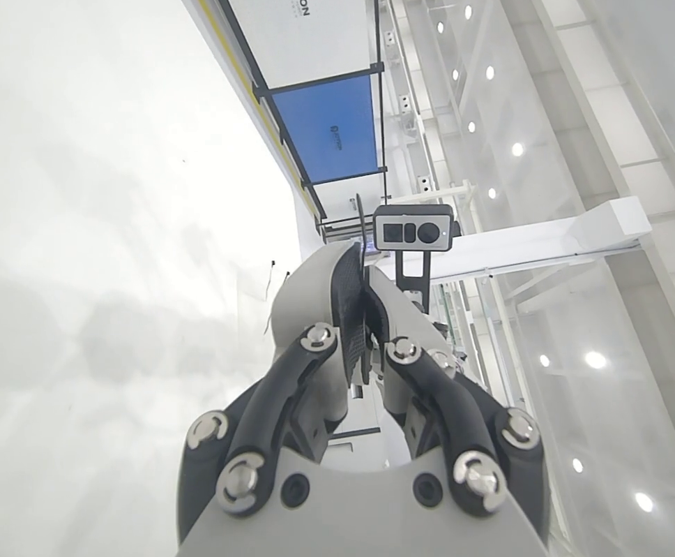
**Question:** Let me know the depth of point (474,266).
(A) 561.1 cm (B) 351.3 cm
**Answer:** (B) 351.3 cm

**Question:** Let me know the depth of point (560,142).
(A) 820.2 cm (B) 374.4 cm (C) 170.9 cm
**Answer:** (B) 374.4 cm

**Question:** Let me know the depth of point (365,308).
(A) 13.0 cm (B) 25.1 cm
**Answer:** (A) 13.0 cm

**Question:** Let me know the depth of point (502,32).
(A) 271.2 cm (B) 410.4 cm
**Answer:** (B) 410.4 cm

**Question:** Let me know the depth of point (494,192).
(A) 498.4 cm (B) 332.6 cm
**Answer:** (A) 498.4 cm

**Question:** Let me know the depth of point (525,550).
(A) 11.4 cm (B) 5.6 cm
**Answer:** (B) 5.6 cm

